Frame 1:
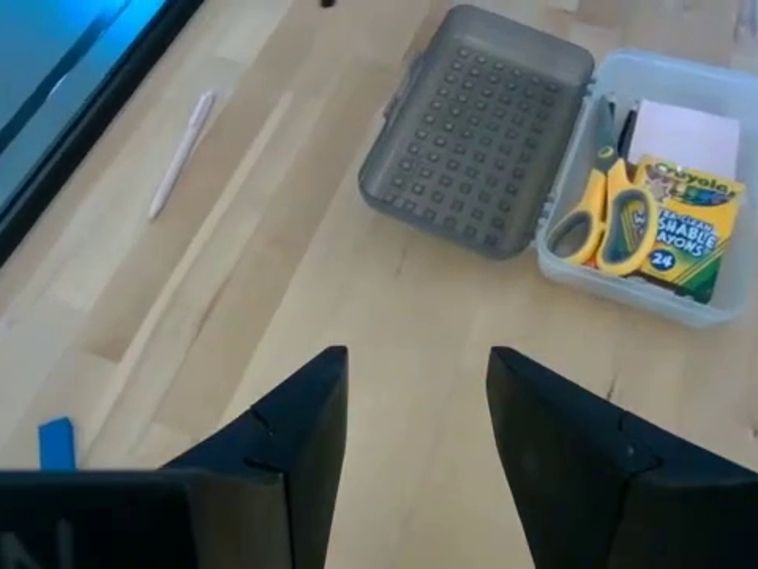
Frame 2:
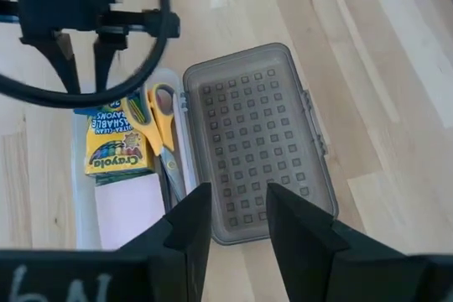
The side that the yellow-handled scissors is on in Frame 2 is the left.
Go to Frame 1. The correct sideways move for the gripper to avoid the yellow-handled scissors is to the left.
